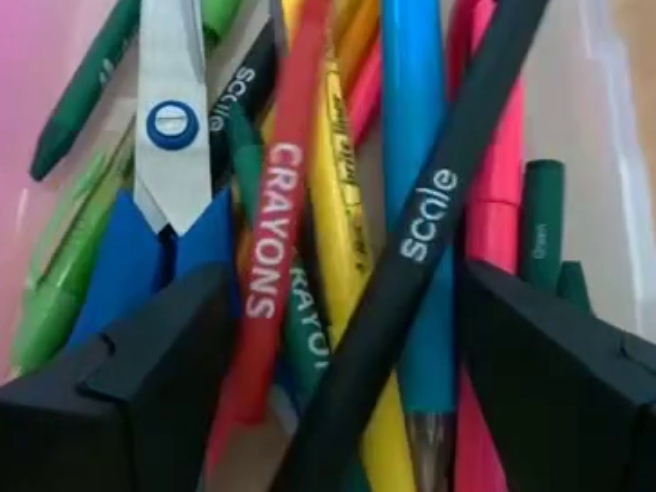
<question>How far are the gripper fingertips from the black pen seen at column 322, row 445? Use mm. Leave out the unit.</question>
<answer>29</answer>
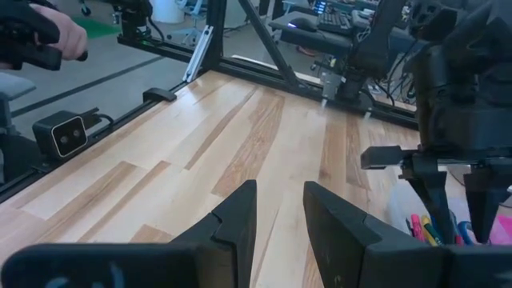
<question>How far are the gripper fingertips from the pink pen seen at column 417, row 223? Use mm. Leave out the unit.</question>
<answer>303</answer>
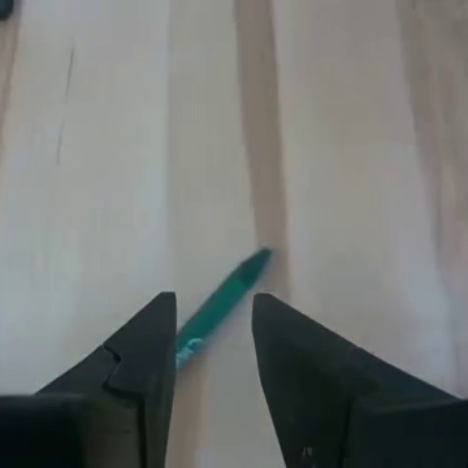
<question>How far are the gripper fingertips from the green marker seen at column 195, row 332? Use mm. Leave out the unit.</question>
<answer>30</answer>
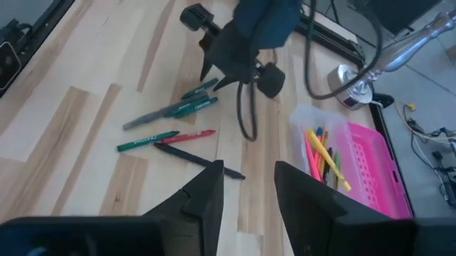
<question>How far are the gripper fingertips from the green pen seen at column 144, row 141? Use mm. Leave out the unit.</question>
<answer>241</answer>
